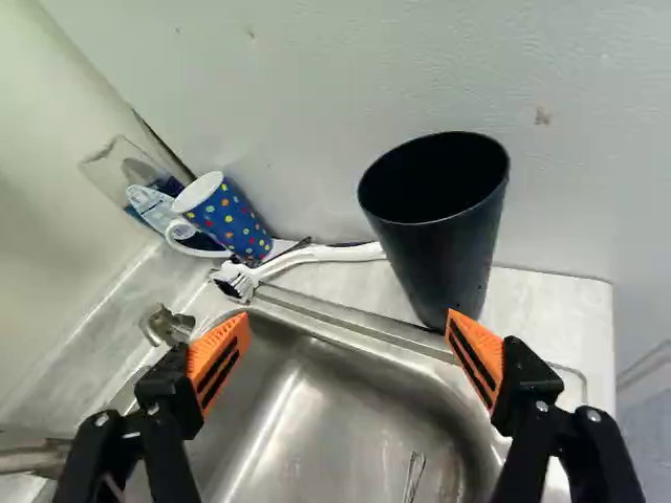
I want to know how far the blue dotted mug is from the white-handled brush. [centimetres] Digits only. 14.0
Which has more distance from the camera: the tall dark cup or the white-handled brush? white-handled brush
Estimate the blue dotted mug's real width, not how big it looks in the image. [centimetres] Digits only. 8.3
